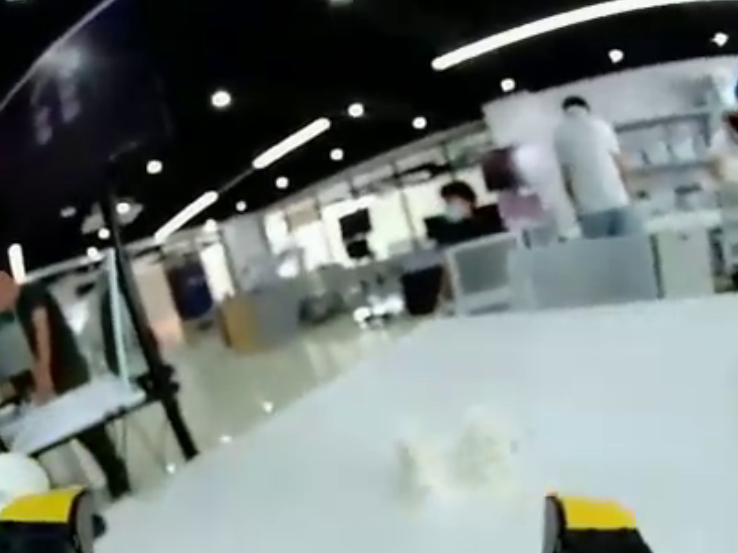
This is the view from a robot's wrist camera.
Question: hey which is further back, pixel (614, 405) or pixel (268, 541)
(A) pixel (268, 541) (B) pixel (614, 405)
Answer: (B)

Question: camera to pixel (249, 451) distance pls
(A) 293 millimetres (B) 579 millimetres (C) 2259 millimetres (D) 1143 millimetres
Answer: (B)

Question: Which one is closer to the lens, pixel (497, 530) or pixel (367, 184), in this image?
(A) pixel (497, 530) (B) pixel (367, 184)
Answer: (A)

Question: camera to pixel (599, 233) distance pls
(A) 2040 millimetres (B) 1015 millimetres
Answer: (A)

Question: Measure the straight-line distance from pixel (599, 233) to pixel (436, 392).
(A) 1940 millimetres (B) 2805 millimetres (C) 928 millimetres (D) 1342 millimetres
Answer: (A)

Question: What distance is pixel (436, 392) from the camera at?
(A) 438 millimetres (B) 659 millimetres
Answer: (B)

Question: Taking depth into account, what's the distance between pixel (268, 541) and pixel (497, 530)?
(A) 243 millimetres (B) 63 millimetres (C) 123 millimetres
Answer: (A)

